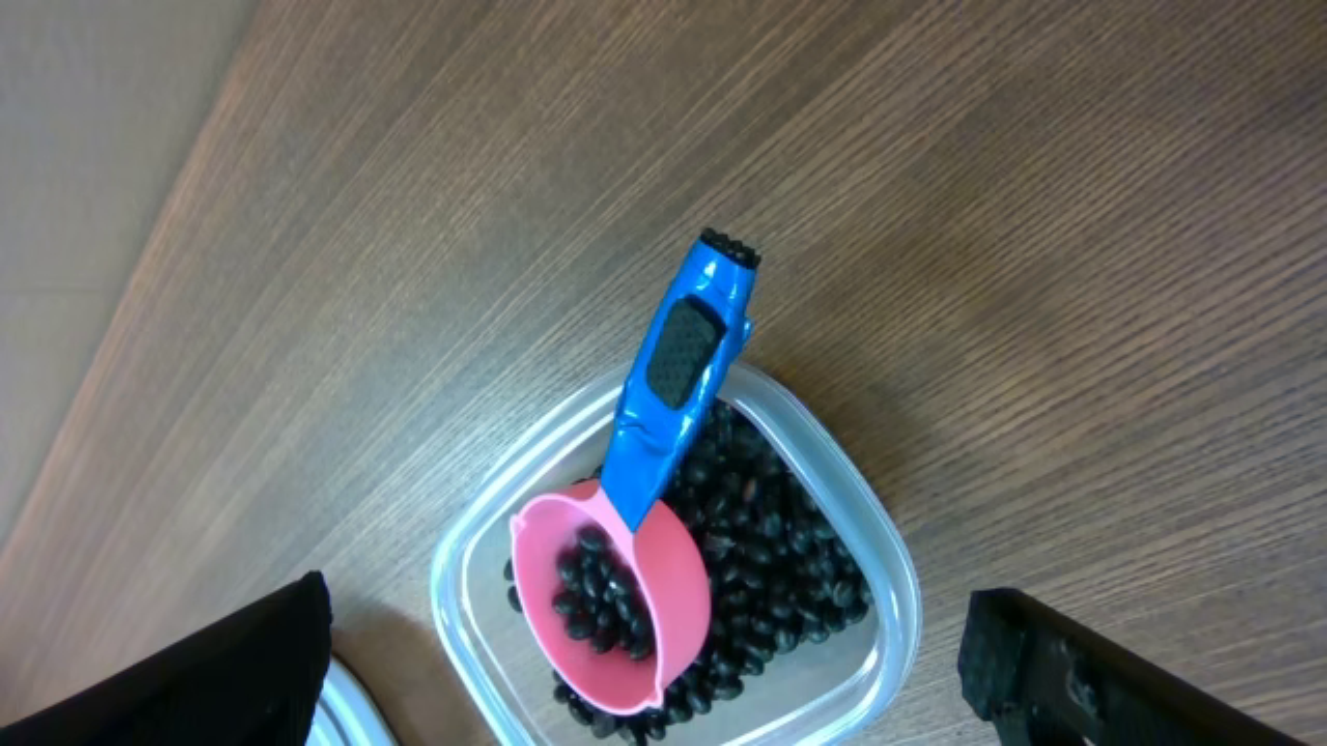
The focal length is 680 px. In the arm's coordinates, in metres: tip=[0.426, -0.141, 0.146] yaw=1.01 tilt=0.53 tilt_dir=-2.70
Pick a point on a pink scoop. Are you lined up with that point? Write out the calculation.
Pink scoop: at (618, 682)
Where the gripper would land: (806, 463)
Error right in the image ≈ -0.065 m
Error up in the image ≈ -0.090 m
Image right, in the arm's axes = (cos(yaw), sin(yaw)) = (cos(1.01), sin(1.01)) = (0.532, 0.847)
Image up, in the arm's axes = (-sin(yaw), cos(yaw)) = (-0.847, 0.532)
Move = error right · image right + error up · image up = -0.065 · (0.532, 0.847) + (-0.090) · (-0.847, 0.532) = (0.042, -0.103) m
New position = tip + move = (0.426, -0.141) + (0.042, -0.103) = (0.468, -0.244) m
Length of the move = √(0.042² + (-0.103)²) = 0.111 m
Lined up (within 0.02 m)? 0.111 ≥ 0.02, so no
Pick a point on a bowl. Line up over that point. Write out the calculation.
Bowl: at (795, 713)
Where the gripper would land: (806, 463)
Error right in the image ≈ -0.002 m
Error up in the image ≈ -0.077 m
Image right, in the arm's axes = (cos(yaw), sin(yaw)) = (cos(1.01), sin(1.01)) = (0.532, 0.847)
Image up, in the arm's axes = (-sin(yaw), cos(yaw)) = (-0.847, 0.532)
Move = error right · image right + error up · image up = -0.002 · (0.532, 0.847) + (-0.077) · (-0.847, 0.532) = (0.064, -0.043) m
New position = tip + move = (0.426, -0.141) + (0.064, -0.043) = (0.490, -0.184) m
Length of the move = √(0.064² + (-0.043)²) = 0.077 m
Already lined up (within 0.02 m)? 0.077 ≥ 0.02, so no
